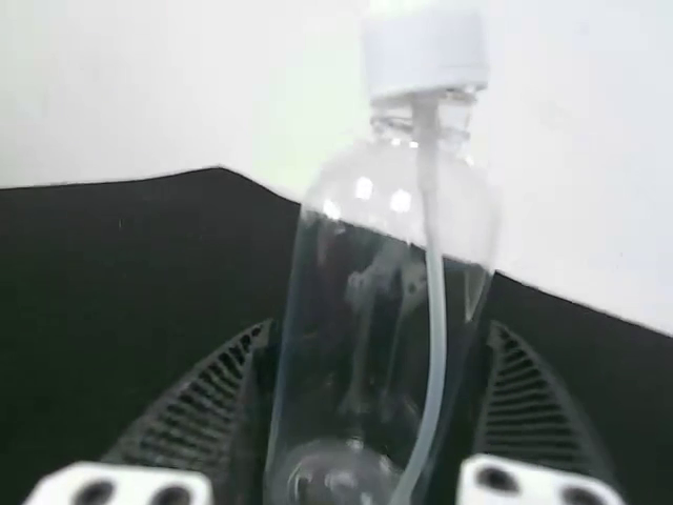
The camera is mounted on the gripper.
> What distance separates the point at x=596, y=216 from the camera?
~30.0 cm
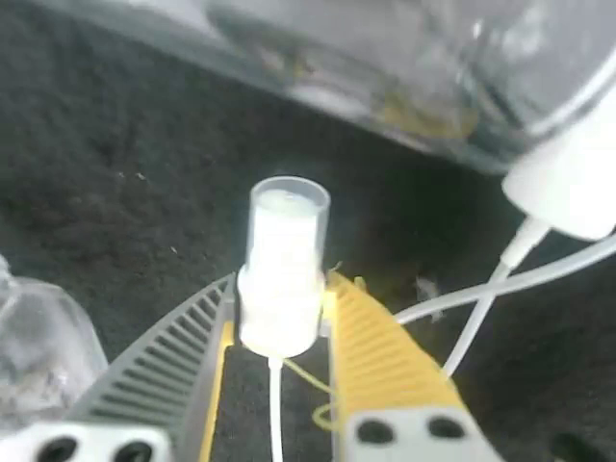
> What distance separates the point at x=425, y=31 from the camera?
~7.8 cm
